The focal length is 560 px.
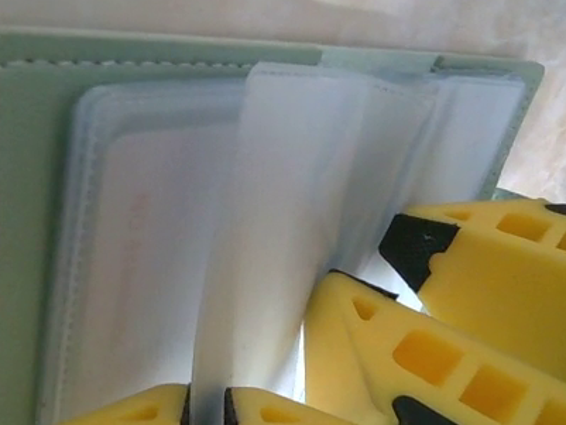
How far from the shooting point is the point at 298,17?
91 mm

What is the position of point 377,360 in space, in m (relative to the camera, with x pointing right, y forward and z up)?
(0.016, 0.098, -0.025)

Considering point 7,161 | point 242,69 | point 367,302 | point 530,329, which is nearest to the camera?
point 7,161

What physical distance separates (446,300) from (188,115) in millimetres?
95

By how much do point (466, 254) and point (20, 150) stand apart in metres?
0.106

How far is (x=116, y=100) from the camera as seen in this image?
0.214 ft

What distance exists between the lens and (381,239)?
0.144 metres

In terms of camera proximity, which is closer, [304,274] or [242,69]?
[242,69]

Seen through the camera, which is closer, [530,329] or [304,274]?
[304,274]

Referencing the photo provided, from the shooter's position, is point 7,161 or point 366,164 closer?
point 7,161

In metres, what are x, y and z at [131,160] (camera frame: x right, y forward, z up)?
(-0.020, 0.071, 0.007)

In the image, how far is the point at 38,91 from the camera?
0.061m

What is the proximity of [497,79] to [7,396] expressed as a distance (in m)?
0.134

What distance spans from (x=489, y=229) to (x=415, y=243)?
1.7 cm

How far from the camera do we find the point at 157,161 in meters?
0.074

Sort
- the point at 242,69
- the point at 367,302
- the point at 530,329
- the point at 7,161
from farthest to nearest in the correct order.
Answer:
the point at 530,329 > the point at 367,302 > the point at 242,69 > the point at 7,161

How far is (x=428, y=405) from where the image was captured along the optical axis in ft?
0.299

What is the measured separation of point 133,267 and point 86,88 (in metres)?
0.027

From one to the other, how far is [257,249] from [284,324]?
2.7cm

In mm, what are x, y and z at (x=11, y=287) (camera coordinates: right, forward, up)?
(-36, 69, -10)

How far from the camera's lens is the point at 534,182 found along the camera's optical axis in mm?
239

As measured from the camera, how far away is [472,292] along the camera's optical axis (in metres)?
0.141

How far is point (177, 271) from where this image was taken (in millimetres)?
87
